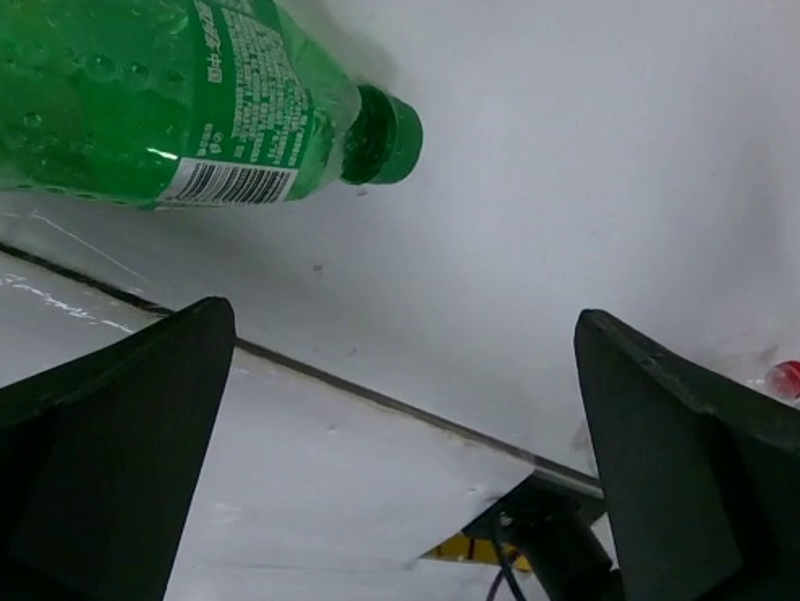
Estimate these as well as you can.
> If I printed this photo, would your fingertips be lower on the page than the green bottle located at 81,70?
yes
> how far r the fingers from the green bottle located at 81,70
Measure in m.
0.083 meters
